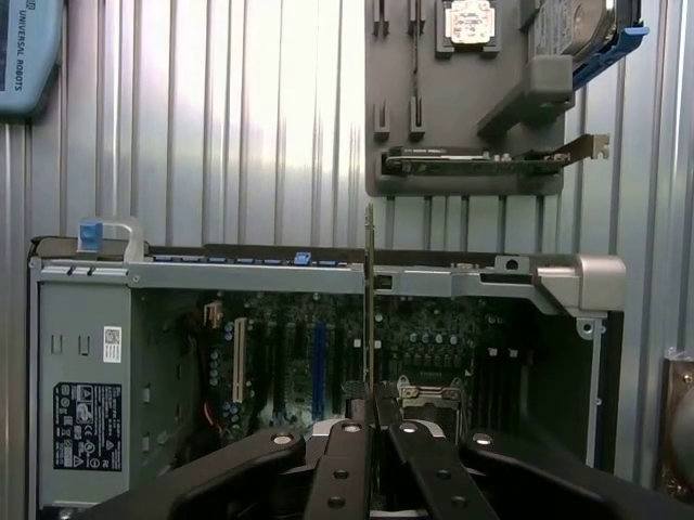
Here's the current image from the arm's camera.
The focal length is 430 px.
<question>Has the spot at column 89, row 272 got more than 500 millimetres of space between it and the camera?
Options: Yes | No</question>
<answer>No</answer>
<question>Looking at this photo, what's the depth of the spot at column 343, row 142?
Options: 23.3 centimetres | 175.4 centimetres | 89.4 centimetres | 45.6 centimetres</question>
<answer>45.6 centimetres</answer>
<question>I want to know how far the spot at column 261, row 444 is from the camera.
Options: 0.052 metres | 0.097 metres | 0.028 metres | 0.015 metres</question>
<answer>0.097 metres</answer>
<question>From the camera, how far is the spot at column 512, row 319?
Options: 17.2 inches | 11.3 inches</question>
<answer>17.2 inches</answer>
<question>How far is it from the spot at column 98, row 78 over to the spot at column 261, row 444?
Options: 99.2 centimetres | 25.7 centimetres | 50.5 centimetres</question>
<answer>50.5 centimetres</answer>
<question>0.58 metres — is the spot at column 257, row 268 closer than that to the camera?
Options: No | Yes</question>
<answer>Yes</answer>
